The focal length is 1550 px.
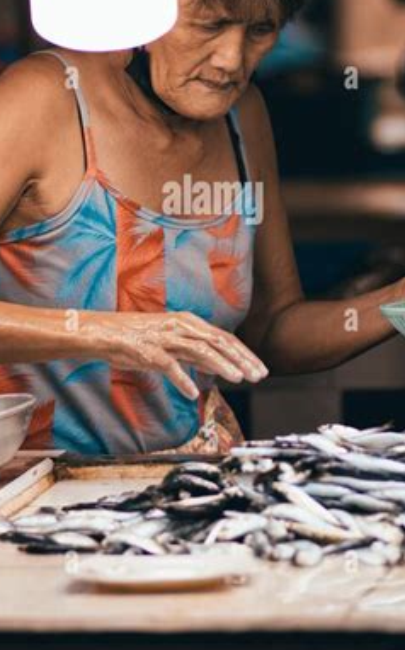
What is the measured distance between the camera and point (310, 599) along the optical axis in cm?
242

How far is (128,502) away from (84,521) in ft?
0.55

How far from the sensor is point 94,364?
158 inches

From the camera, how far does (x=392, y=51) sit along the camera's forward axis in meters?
7.37

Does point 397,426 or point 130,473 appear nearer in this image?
point 130,473

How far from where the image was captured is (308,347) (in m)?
4.36

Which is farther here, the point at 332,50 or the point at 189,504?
the point at 332,50

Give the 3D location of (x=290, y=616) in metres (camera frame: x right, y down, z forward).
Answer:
(0.13, 0.43, 2.32)

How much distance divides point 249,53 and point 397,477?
1322 millimetres

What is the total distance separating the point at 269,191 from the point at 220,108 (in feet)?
1.54

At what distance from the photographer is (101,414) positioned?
406 cm

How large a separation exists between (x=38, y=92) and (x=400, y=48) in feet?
12.4

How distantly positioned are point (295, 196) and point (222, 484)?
14.4ft

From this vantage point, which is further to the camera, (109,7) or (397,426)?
(397,426)

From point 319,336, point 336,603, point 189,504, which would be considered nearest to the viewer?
point 336,603

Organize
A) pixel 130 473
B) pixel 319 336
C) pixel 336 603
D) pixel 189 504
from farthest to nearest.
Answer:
pixel 319 336 → pixel 130 473 → pixel 189 504 → pixel 336 603

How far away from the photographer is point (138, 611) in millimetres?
2368

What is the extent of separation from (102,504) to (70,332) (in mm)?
562

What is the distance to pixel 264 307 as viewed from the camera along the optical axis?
176 inches

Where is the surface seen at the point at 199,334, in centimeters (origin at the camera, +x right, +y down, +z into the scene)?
(-1, 2, 338)

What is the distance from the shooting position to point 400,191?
24.0 ft

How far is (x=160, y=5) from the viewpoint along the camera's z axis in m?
3.23

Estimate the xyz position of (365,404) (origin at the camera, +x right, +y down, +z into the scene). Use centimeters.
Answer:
(65, 31, 619)
